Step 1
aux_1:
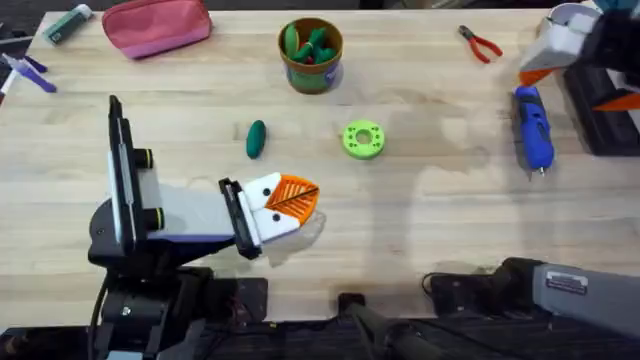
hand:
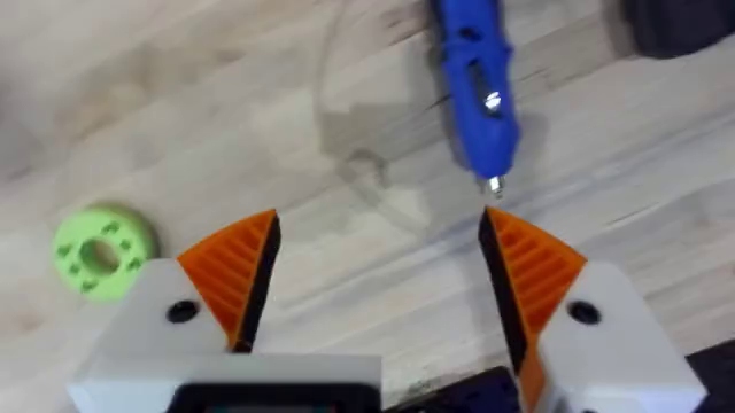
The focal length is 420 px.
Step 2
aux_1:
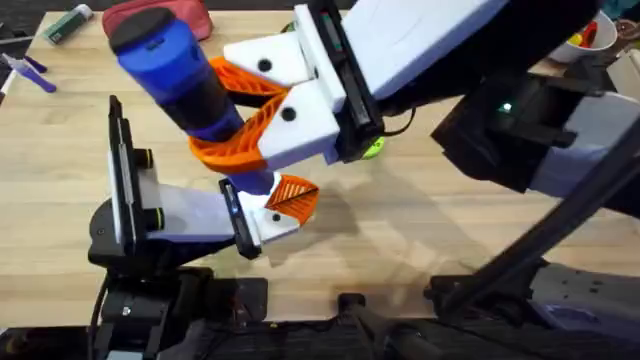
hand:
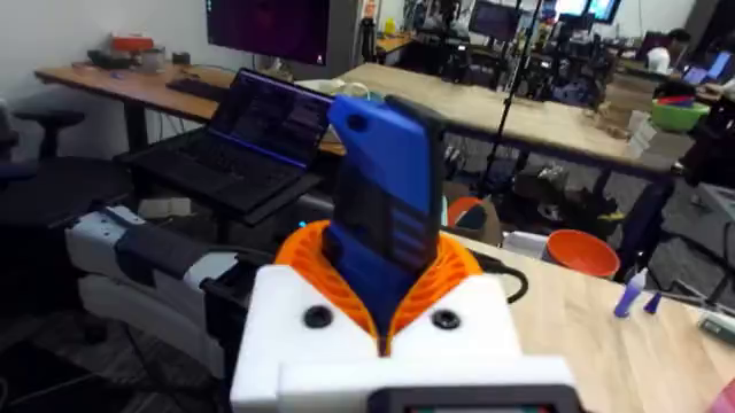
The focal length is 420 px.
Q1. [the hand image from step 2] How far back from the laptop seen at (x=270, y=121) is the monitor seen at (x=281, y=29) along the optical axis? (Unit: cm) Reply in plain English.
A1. Close to 69.2 centimetres.

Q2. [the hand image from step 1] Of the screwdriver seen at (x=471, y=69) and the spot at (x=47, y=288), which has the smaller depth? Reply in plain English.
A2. The screwdriver seen at (x=471, y=69) is the nearer one.

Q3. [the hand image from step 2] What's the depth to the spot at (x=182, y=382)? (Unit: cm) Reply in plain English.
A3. I'd say 136.5 centimetres.

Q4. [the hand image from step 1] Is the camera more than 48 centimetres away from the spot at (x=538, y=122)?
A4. No.

